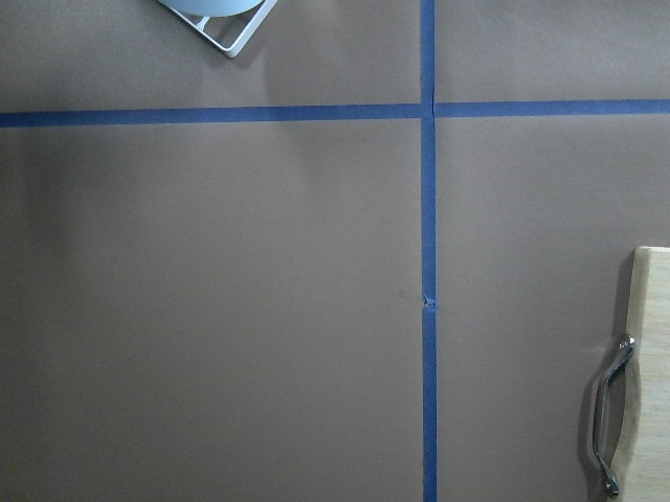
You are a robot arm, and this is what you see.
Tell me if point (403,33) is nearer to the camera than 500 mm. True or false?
True
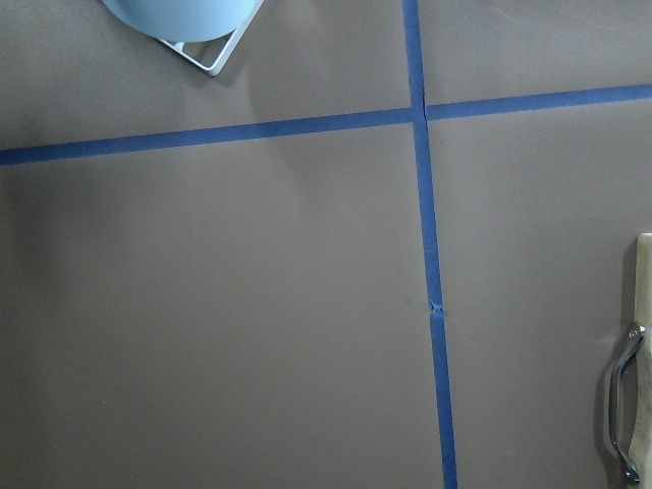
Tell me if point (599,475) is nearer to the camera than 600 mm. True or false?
True
